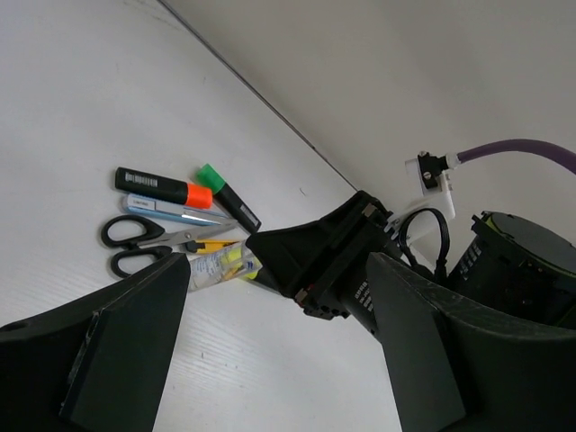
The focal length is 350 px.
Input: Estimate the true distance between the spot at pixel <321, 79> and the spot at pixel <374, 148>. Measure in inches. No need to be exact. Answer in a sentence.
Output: The spot at pixel <321, 79> and the spot at pixel <374, 148> are 7 inches apart.
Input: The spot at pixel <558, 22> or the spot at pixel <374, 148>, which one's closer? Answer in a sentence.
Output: From the camera's viewpoint, the closer of the spot at pixel <374, 148> and the spot at pixel <558, 22> is the spot at pixel <558, 22>.
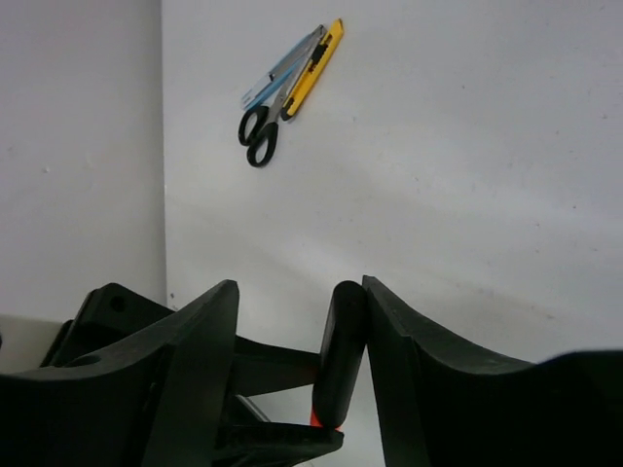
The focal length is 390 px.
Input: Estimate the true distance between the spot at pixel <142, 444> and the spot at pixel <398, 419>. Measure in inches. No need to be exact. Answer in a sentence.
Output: The spot at pixel <142, 444> and the spot at pixel <398, 419> are 2 inches apart.
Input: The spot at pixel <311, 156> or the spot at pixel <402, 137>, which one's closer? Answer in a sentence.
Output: From the camera's viewpoint, the closer of the spot at pixel <402, 137> and the spot at pixel <311, 156> is the spot at pixel <402, 137>.
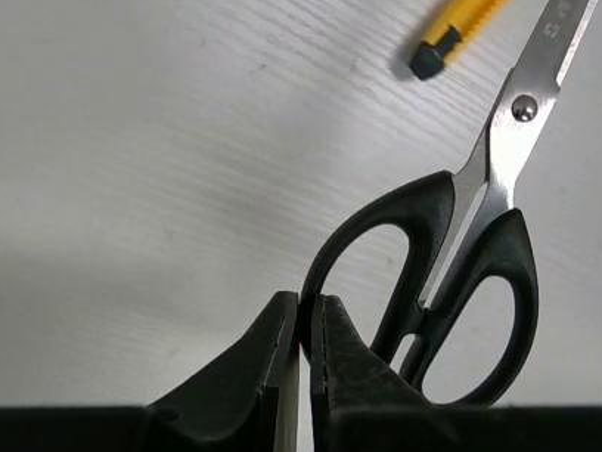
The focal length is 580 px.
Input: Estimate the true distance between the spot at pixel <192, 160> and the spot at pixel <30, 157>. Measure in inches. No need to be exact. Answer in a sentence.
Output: The spot at pixel <192, 160> and the spot at pixel <30, 157> are 2 inches apart.
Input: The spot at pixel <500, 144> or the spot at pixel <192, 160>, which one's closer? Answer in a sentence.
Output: From the camera's viewpoint, the closer of the spot at pixel <192, 160> and the spot at pixel <500, 144> is the spot at pixel <500, 144>.
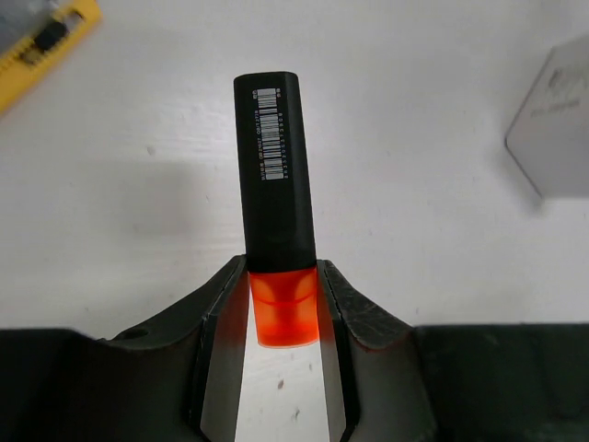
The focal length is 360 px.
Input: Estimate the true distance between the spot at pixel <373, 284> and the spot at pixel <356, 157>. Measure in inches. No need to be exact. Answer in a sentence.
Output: The spot at pixel <373, 284> and the spot at pixel <356, 157> are 4 inches apart.
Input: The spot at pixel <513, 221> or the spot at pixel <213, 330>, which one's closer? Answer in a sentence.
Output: From the camera's viewpoint, the closer of the spot at pixel <213, 330> and the spot at pixel <513, 221> is the spot at pixel <213, 330>.
